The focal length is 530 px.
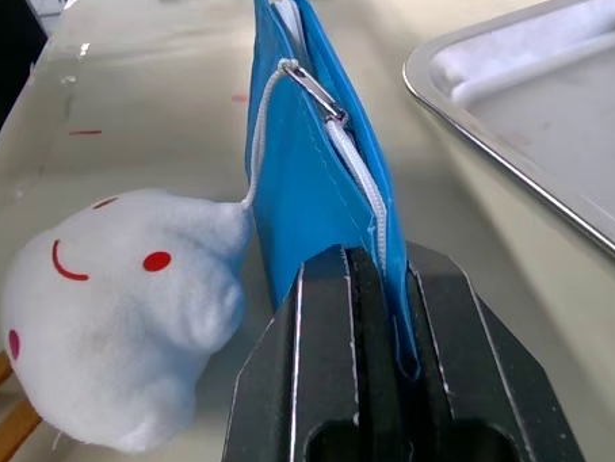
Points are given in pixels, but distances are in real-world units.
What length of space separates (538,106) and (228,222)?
7.18 inches

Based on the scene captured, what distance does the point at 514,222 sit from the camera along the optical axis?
202mm

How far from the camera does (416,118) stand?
0.258 m

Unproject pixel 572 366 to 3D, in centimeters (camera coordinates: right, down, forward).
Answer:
(7.9, 4.0, 15.8)

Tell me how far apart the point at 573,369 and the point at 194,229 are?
11.8cm

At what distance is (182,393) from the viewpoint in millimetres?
137

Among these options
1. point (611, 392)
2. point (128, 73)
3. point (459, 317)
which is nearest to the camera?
point (459, 317)

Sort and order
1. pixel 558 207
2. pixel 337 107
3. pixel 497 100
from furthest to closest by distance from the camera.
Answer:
pixel 497 100 → pixel 558 207 → pixel 337 107

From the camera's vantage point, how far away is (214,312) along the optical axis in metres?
0.139

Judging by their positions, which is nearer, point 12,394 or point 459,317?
point 459,317

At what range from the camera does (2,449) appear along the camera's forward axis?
150 millimetres

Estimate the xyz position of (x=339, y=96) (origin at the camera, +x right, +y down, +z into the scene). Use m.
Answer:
(0.007, -0.032, 0.125)

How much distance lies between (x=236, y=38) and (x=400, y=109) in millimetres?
126

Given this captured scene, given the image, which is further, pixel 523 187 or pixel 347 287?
pixel 523 187

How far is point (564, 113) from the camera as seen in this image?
9.93 inches

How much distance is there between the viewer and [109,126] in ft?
0.878

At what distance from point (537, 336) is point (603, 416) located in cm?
2.9

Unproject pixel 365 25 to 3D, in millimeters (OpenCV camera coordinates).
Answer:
(37, -131, 336)

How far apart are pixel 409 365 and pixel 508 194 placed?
0.164 meters

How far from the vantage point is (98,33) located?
349mm

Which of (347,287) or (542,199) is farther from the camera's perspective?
(542,199)

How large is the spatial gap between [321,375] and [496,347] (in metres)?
0.022

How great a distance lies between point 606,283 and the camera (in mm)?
178
